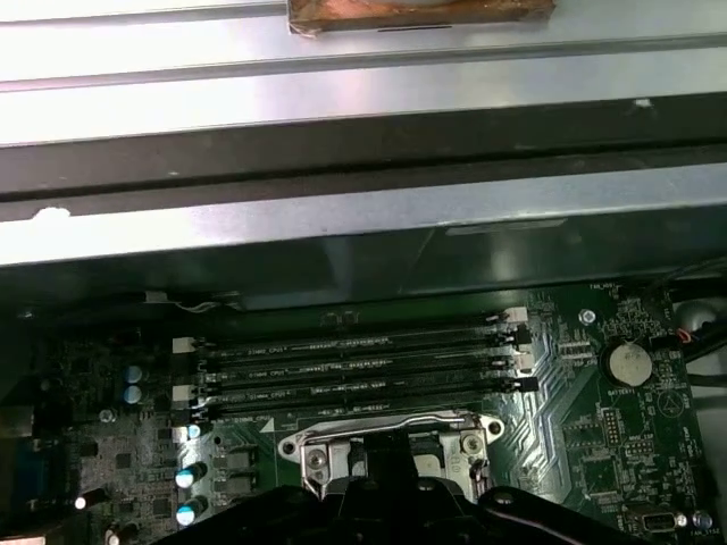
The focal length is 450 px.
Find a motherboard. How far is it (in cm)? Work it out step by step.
Position in the image: (553, 388)
Opposite edges: (73, 415), (694, 413)
Size in pixels = √((694 − 73)² + (415 − 413)²) = 621 px
Actual size ≈ 28.9 cm
Depth = focal length × actual size / size in pixels = 450 × 28.9 / 621 = 20.9 cm
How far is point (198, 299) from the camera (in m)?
0.187
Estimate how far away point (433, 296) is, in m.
0.212
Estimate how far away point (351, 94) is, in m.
0.259
